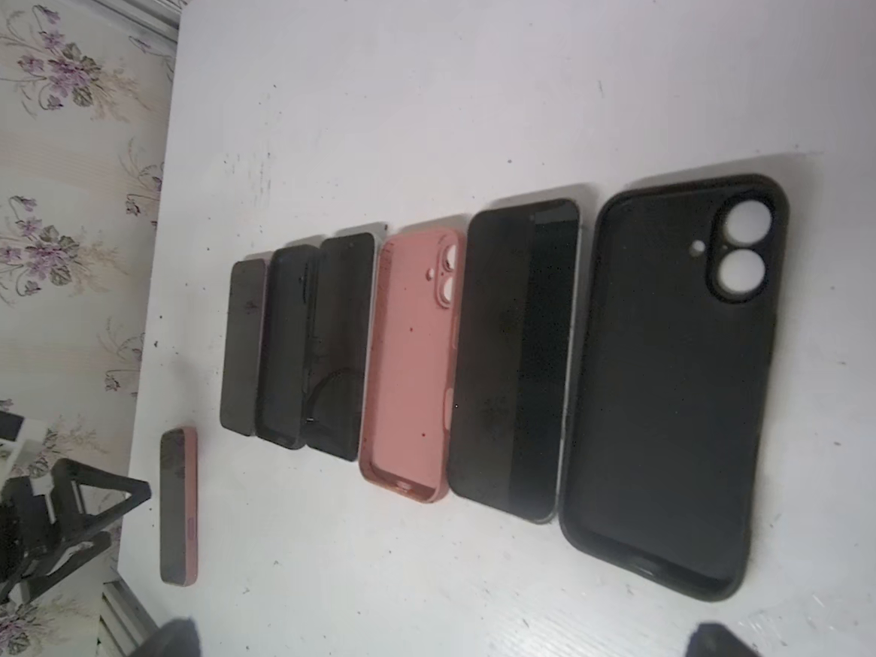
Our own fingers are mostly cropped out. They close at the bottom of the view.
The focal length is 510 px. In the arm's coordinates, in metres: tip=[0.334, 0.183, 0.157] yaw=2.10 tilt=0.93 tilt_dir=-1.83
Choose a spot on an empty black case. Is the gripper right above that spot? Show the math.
Empty black case: at (674, 388)
Spot straight below the gripper: (688, 532)
Offset right in the image ≈ -0.001 m
Offset up in the image ≈ 0.054 m
Image right, in the arm's axes = (cos(yaw), sin(yaw)) = (cos(2.10), sin(2.10)) = (-0.505, 0.863)
Image up, in the arm's axes = (-sin(yaw), cos(yaw)) = (-0.863, -0.505)
Move = offset right × image right + offset up × image up = -0.001 × (-0.505, 0.863) + 0.054 × (-0.863, -0.505) = (-0.046, -0.028) m
New position = tip + move = (0.334, 0.183) + (-0.046, -0.028) = (0.288, 0.155) m
Length of the move = √((-0.046)² + (-0.028)²) = 0.054 m
Lined up (within 0.02 m)? 0.054 ≥ 0.02, so no
